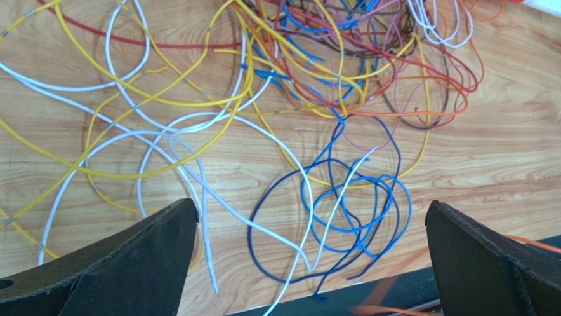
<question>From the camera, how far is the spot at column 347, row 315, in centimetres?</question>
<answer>Roughly 31.6 cm.</answer>
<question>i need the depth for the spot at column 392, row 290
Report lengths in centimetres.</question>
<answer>Roughly 33.7 cm.</answer>
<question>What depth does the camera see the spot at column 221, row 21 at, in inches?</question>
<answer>Roughly 10.6 in.</answer>
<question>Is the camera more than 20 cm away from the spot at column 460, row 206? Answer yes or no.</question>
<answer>Yes.</answer>
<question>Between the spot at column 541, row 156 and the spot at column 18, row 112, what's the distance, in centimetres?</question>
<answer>Roughly 52.5 cm.</answer>
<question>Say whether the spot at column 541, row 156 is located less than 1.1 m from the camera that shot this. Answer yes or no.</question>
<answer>Yes.</answer>
